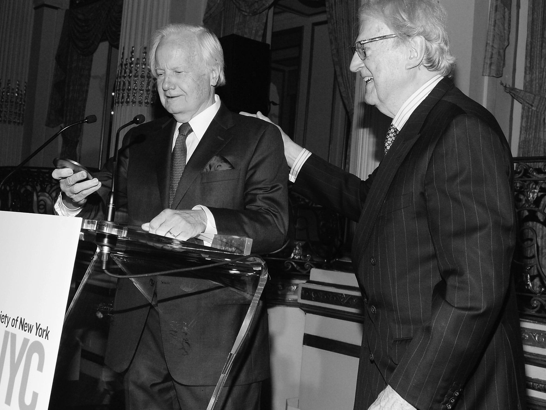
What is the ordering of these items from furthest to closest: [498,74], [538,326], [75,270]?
[498,74] → [538,326] → [75,270]

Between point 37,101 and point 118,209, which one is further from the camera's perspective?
point 37,101

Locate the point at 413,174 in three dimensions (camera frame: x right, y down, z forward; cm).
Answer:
(31, -7, 137)

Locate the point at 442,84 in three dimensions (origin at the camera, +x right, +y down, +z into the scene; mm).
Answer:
(413, -293, 1517)

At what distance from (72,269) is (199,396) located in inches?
19.3

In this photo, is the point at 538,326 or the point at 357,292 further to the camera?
the point at 357,292

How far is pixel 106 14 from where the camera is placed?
8660mm

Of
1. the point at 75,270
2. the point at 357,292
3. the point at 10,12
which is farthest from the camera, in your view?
the point at 10,12

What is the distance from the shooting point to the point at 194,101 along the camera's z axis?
6.24 ft

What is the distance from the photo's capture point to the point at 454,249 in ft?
4.06

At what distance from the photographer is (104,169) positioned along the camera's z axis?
2.08m

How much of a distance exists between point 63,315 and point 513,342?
0.98 meters

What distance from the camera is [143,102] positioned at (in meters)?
5.85

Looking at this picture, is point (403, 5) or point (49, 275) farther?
point (403, 5)

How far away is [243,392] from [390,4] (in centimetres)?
103

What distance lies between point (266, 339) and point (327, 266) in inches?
115

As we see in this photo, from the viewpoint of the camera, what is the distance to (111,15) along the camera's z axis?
28.0 ft

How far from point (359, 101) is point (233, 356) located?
3.55 meters

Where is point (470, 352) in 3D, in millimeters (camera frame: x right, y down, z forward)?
(389, 290, 1230)

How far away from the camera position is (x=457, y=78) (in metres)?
4.52

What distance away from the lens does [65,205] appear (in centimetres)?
177

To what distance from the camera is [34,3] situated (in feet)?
30.3

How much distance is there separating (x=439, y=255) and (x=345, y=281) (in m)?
2.76
